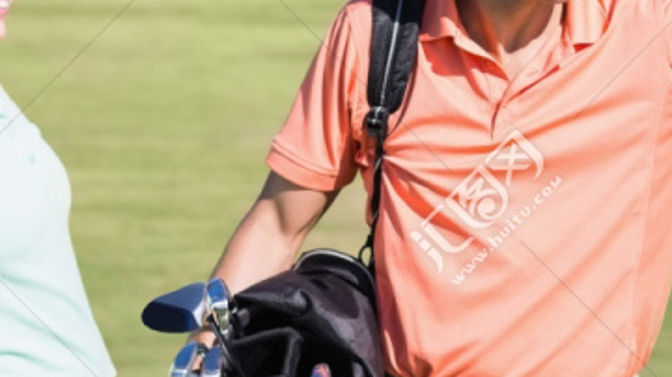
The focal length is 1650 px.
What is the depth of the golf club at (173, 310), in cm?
246.5
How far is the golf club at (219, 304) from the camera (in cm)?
252.0
